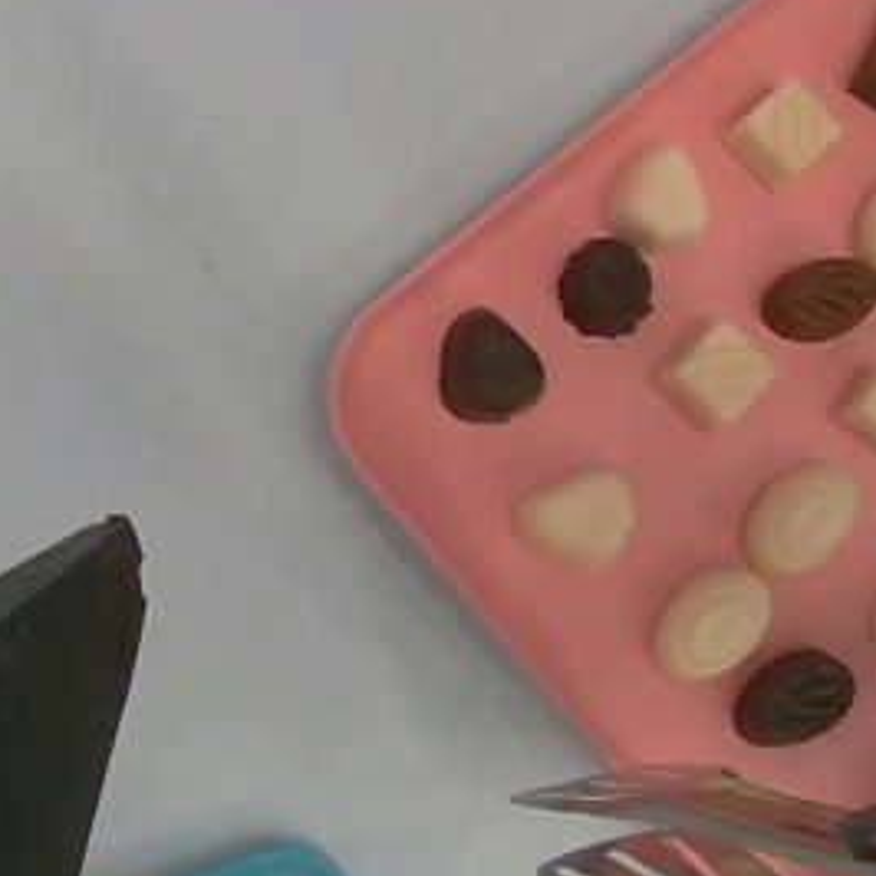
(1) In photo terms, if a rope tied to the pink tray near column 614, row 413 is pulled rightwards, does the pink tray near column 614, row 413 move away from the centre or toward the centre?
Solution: away from the centre
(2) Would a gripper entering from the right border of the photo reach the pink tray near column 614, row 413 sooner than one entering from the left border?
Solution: yes
